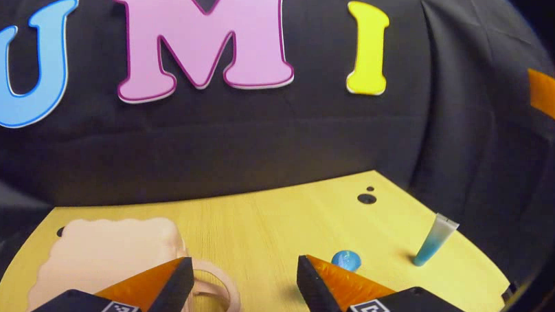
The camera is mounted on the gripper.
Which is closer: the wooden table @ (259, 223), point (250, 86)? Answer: Point (250, 86).
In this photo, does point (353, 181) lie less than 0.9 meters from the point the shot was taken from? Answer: Yes.
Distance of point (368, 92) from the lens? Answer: Approx. 545 millimeters.
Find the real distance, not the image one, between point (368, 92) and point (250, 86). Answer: Approx. 331 millimeters.
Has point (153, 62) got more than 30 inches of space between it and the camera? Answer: No.
